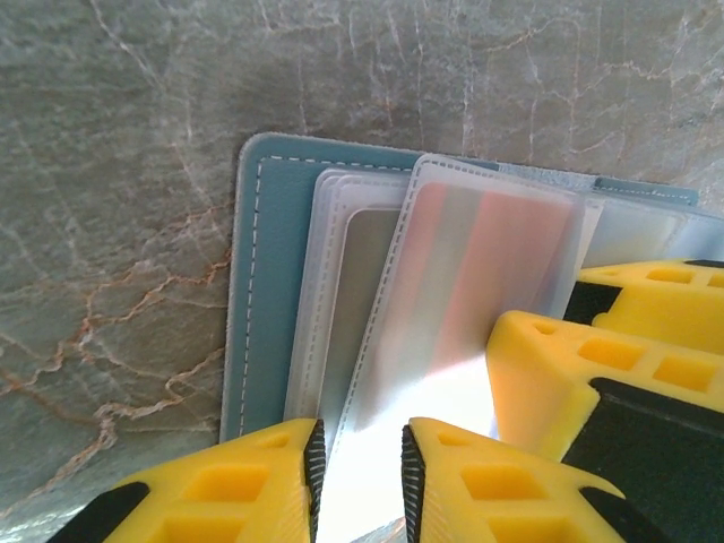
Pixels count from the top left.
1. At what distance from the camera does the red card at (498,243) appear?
Approx. 4.1 inches.
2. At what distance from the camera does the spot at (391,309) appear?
Approx. 3.8 inches.
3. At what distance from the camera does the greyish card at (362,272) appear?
Approx. 3.5 inches.
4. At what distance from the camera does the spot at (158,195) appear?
Approx. 2.7 inches.
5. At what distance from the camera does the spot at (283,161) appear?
Approx. 3.0 inches.
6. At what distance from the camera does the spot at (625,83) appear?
Approx. 4.6 inches.
